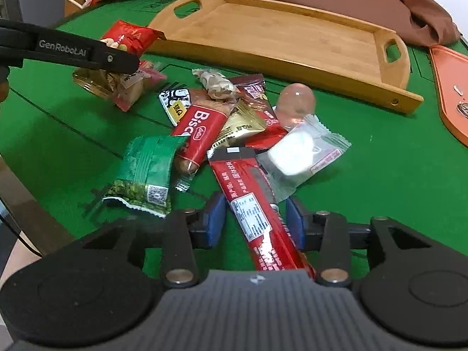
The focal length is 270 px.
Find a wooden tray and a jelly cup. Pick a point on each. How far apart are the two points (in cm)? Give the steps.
Wooden tray: pixel (283, 41), depth ≈ 35.3 cm
Jelly cup: pixel (295, 105), depth ≈ 22.0 cm
Offset in the image plane ≈ 10.6 cm
Depth offset = 35.3 - 22.0 = 13.3 cm
Total distance = sqrt(offset in the image plane^2 + depth offset^2) = sqrt(10.6^2 + 13.3^2) = 17.0 cm
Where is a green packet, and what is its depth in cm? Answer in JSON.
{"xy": [146, 173], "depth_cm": 15.7}
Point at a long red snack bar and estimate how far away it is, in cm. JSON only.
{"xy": [258, 212], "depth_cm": 13.2}
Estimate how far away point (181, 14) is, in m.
0.458
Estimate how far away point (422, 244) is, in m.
0.067
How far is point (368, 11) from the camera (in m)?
0.464
